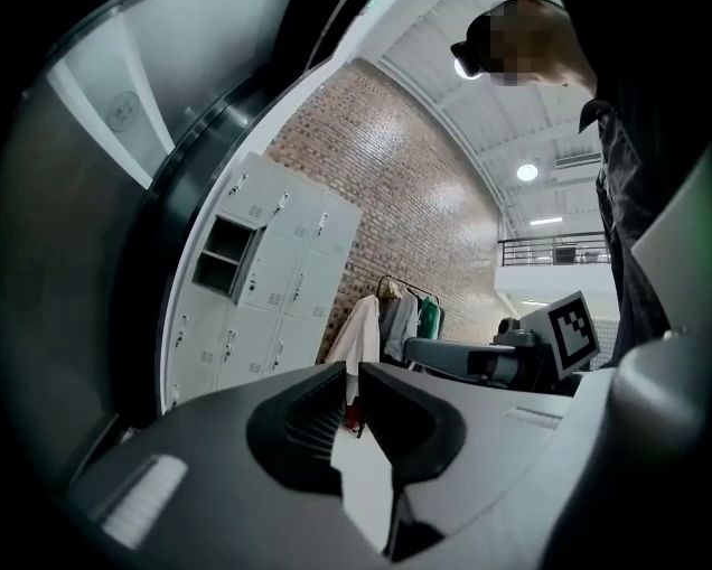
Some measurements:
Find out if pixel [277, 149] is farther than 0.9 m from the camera Yes.
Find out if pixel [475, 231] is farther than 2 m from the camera Yes.
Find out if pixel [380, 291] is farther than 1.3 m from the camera Yes.
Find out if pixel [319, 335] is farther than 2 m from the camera No.
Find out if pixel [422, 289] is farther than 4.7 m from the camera No.
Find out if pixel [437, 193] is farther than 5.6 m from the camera No.
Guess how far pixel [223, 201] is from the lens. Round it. Around 0.8 m.
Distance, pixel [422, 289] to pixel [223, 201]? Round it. Best guess: 2.3 m.
